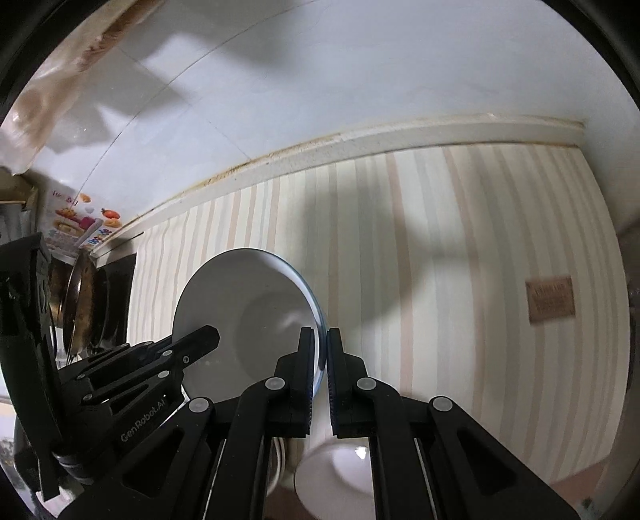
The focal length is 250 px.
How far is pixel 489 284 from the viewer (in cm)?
23.0

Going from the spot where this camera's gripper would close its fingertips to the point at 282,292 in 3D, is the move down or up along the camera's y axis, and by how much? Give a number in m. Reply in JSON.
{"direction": "up", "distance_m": 0.023}

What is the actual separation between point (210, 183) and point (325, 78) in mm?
278

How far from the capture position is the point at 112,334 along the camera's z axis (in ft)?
1.68

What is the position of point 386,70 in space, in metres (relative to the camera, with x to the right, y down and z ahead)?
(0.076, -0.226, 0.197)

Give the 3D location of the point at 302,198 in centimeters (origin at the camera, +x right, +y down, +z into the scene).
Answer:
(-2.3, -11.1, 35.5)

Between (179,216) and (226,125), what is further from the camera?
(179,216)

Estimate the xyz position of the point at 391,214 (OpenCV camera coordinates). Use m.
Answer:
(0.093, -0.074, 0.296)

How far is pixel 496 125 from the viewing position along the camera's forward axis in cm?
22.5

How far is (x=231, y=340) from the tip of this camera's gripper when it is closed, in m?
0.08

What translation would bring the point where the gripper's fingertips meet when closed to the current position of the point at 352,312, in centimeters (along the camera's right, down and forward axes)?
(4.0, 0.9, 15.6)

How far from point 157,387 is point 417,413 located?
0.11 metres

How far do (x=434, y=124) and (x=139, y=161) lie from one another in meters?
0.48

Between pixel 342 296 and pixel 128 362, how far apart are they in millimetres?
236

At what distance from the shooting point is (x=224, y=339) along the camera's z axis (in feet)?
0.56

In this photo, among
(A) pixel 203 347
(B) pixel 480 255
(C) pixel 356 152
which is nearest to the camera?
(A) pixel 203 347

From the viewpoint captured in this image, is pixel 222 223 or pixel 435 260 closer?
pixel 435 260

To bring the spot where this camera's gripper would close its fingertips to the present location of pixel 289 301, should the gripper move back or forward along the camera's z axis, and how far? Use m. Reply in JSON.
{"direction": "forward", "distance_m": 0.051}

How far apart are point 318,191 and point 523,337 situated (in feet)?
1.10

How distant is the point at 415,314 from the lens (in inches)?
10.11

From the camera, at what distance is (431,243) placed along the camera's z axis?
267mm

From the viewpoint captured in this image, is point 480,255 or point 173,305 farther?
point 173,305

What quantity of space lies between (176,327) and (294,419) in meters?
0.12

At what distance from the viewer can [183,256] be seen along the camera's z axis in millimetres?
443

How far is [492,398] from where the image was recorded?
0.643ft

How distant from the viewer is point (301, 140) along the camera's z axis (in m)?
0.32

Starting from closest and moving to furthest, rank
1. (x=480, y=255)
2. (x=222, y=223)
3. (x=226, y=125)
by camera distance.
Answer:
1. (x=480, y=255)
2. (x=226, y=125)
3. (x=222, y=223)
